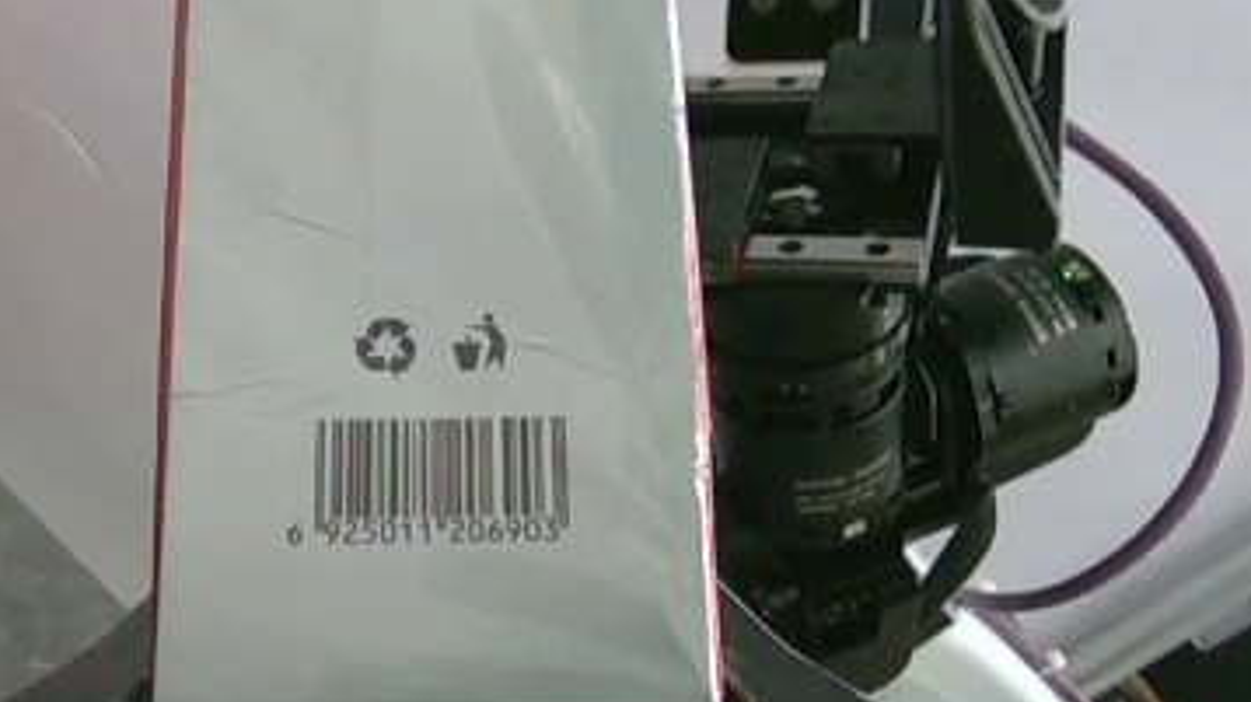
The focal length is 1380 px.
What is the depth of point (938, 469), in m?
0.414
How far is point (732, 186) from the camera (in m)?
0.347
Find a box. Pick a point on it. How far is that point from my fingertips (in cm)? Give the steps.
Where the fingertips would meet: at (441, 560), depth: about 14.9 cm
Box: at (431, 525), depth: about 10.0 cm
Forward = object depth - fingertip depth = 10.0 - 14.9 = -4.9 cm
Right of the fingertips: about 0.0 cm
Down from the fingertips: about -0.9 cm
Straight-line distance = sqrt(forward^2 + right^2 + down^2) = sqrt((-4.9)^2 + 0.0^2 + (-0.9)^2) = 5.0 cm
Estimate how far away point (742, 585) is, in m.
0.439
